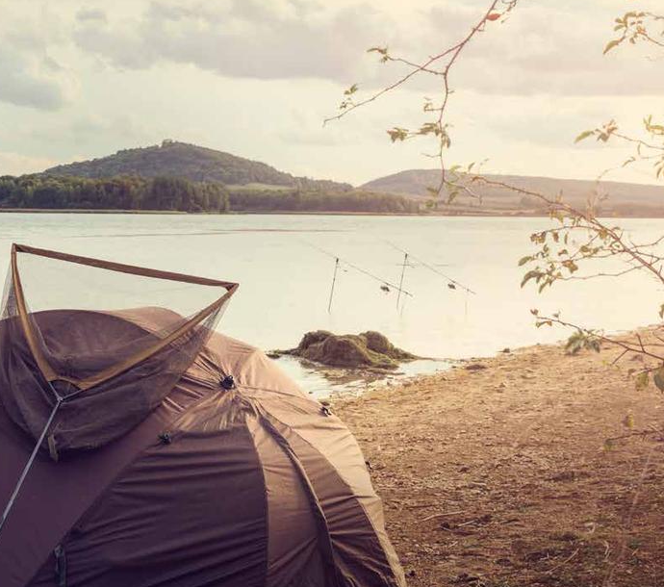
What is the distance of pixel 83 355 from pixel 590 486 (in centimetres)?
520

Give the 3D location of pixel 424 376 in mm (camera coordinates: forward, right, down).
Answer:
(19217, 1845, 1655)

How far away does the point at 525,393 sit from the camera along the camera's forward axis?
50.5 feet

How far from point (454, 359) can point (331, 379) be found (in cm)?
412

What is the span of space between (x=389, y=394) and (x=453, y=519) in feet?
26.7

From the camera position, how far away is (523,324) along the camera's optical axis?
30.5m

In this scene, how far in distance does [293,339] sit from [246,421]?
19.2 m

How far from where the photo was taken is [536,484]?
382 inches

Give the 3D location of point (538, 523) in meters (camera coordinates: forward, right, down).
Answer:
(8.38, 1.81, 2.01)

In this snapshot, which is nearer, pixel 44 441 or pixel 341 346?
pixel 44 441

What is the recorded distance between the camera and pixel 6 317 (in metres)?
7.14

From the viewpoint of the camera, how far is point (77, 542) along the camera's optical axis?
20.4 ft

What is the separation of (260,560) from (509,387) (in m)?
10.5

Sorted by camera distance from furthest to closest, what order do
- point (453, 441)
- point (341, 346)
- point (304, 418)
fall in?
1. point (341, 346)
2. point (453, 441)
3. point (304, 418)

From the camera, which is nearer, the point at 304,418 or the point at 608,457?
the point at 304,418

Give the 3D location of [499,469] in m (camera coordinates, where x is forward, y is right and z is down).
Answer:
(10.43, 1.82, 1.90)

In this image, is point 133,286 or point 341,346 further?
point 341,346

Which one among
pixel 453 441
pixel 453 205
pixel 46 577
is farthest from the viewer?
pixel 453 441

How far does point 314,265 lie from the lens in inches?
2293

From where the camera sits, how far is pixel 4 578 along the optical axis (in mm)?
6176

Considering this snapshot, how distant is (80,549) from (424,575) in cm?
269

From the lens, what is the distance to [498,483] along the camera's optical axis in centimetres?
987

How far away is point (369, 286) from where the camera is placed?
146ft
